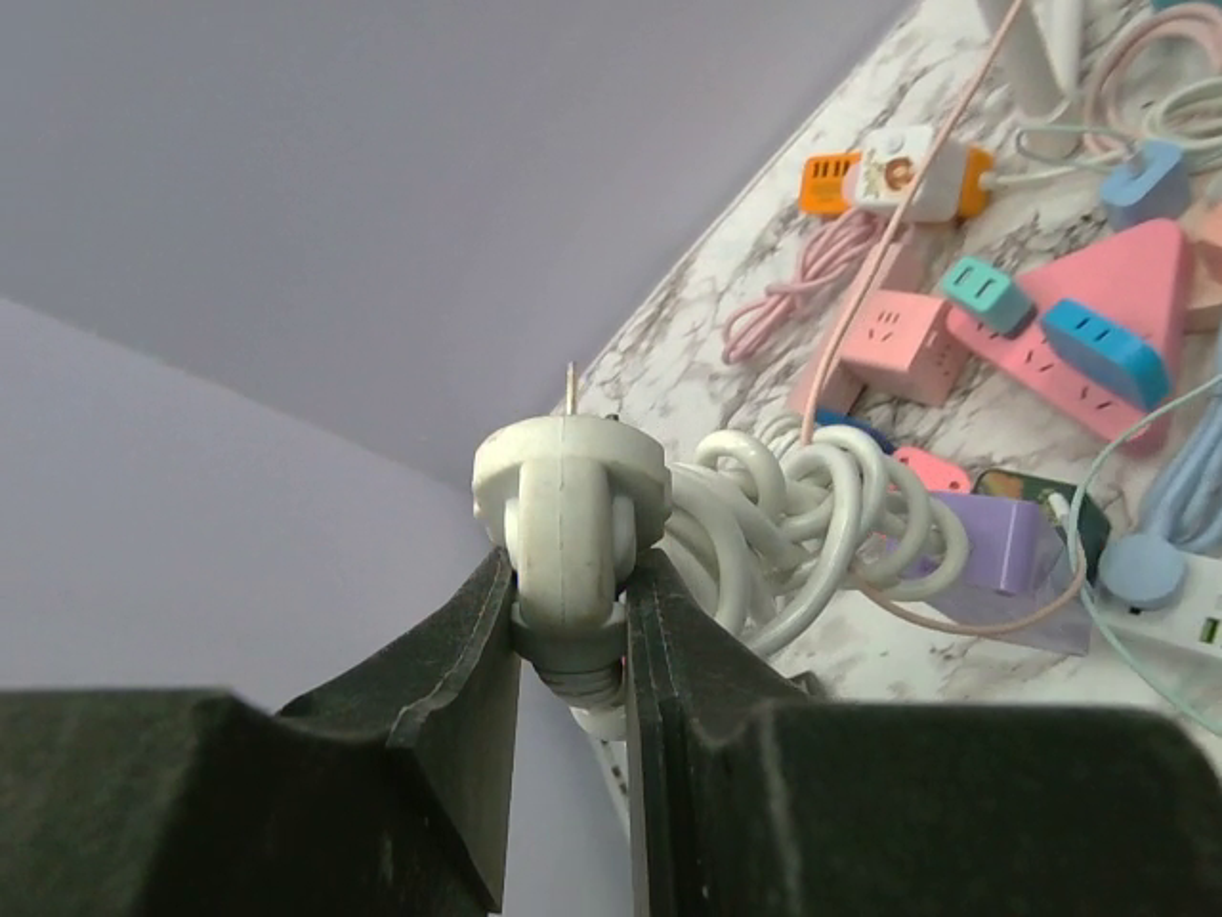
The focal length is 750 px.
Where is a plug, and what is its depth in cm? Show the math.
Position in the image: (974, 285)
Endpoints: (952, 268), (1027, 320)
Size in pixels = √((1027 - 952)² + (320 - 268)²) = 91 px
Physical size ≈ 5.5 cm
Depth = focal length · physical size / size in pixels = 750 · 5.5 / 91 = 45.3 cm
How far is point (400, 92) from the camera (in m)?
0.614
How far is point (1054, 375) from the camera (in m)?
0.443
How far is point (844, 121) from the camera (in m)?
0.723
